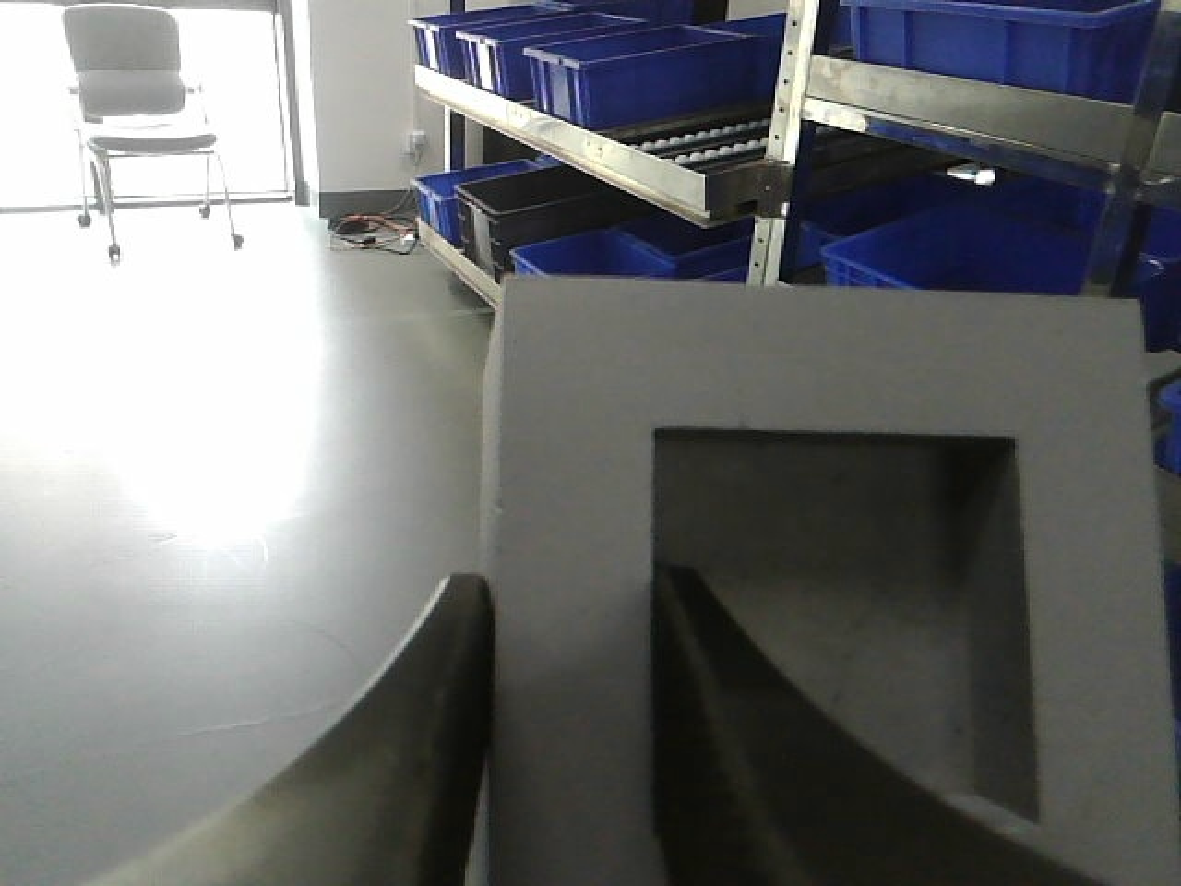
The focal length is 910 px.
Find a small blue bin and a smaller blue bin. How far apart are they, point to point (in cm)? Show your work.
Small blue bin: pixel (499, 69), depth ≈ 245.6 cm
Smaller blue bin: pixel (596, 253), depth ≈ 266.4 cm
Offset in the image plane ≈ 53.3 cm
Depth offset = 266.4 − 245.6 = 20.8 cm
Distance = √(offset in the image plane² + depth offset²) = √(53.3² + 20.8²) = 57.2 cm
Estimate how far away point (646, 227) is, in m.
2.697
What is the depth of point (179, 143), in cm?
353.1
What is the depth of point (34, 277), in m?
3.273
